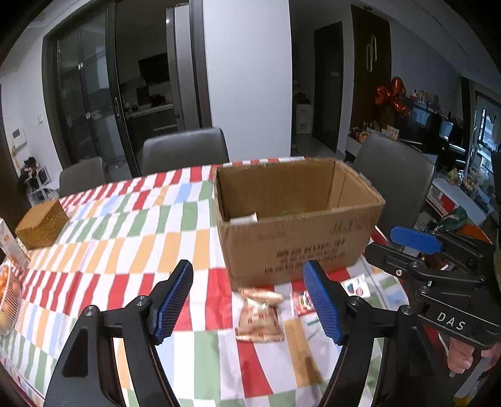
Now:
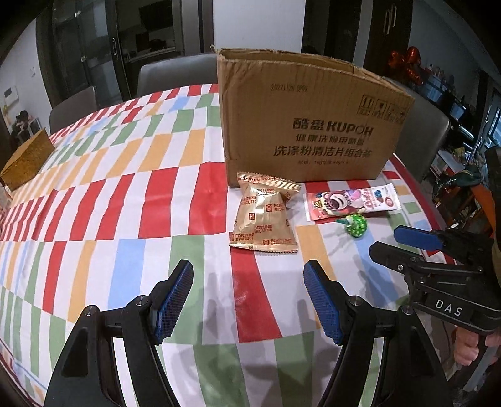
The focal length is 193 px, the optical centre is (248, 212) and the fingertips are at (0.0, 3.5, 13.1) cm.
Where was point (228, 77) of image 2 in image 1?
[225, 235]
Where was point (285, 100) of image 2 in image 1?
[269, 243]
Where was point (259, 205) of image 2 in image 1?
[254, 314]
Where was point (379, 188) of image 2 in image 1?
[352, 281]
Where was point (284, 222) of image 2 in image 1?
[273, 323]
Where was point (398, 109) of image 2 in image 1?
[367, 218]
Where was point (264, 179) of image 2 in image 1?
[258, 292]
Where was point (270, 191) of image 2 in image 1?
[261, 303]
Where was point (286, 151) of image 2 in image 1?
[274, 270]
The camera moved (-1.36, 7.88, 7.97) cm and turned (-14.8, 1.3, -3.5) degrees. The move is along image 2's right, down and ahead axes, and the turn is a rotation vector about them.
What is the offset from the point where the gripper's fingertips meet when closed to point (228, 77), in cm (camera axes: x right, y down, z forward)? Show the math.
Match in image 1: (225, 235)
Lens distortion: too large to triangulate
Depth ≈ 12.7 cm
Right of the camera ≈ -1.6 cm
Down from the camera ≈ -11.0 cm
Offset = (right, down, depth) − fingertips = (-1.6, -11.0, 12.7) − (0.0, 3.5, 13.1) = (-1.6, -14.5, -0.4) cm
Between the fingers? no
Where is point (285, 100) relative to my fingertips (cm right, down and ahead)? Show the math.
Match in image 1: (269, 243)
Lens distortion: too large to triangulate
Depth ≈ 14.7 cm
Right of the camera ≈ 3.3 cm
Down from the camera ≈ -10.0 cm
Offset = (right, down, depth) − fingertips = (3.3, -10.0, 14.7) − (0.0, 3.5, 13.1) = (3.3, -13.5, 1.6) cm
Between the fingers? no
